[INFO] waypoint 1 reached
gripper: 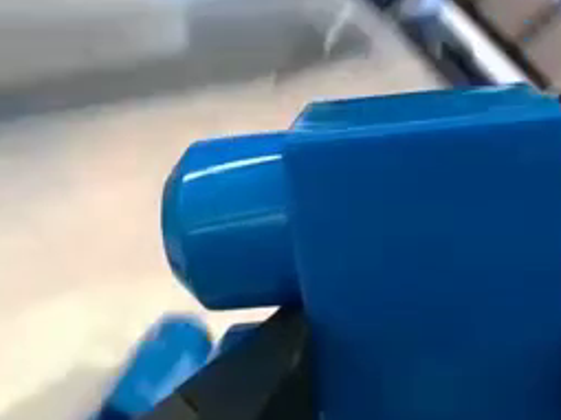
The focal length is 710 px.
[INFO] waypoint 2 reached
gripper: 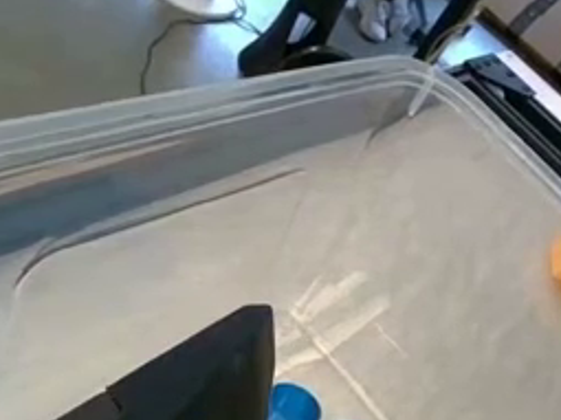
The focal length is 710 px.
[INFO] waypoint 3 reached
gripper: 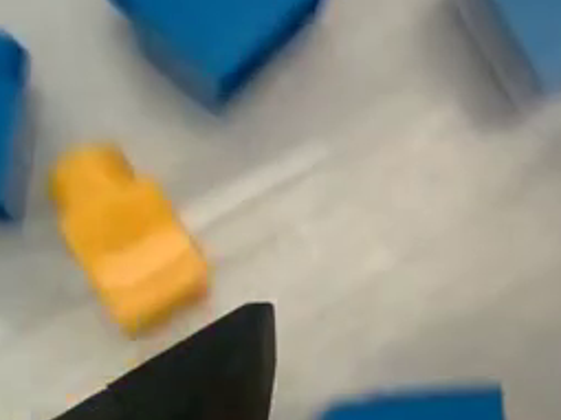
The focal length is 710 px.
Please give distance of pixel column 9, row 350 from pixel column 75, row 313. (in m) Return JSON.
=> {"result_m": 0.023}
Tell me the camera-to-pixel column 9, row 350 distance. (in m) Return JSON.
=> {"result_m": 0.240}
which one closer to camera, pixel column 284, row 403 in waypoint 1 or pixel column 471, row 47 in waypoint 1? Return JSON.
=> {"result": "pixel column 284, row 403 in waypoint 1"}
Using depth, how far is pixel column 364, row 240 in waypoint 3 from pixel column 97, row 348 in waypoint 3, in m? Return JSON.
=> {"result_m": 0.101}
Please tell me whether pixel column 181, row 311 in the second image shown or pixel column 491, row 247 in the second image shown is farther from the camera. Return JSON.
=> {"result": "pixel column 491, row 247 in the second image shown"}
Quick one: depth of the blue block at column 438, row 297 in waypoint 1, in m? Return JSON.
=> {"result_m": 0.094}
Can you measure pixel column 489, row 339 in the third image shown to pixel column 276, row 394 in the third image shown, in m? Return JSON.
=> {"result_m": 0.083}
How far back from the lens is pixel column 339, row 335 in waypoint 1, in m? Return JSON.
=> {"result_m": 0.097}
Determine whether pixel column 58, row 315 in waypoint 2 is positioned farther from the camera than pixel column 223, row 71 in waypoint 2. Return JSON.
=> {"result": false}
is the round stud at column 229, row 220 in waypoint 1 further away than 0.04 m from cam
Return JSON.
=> {"result": true}
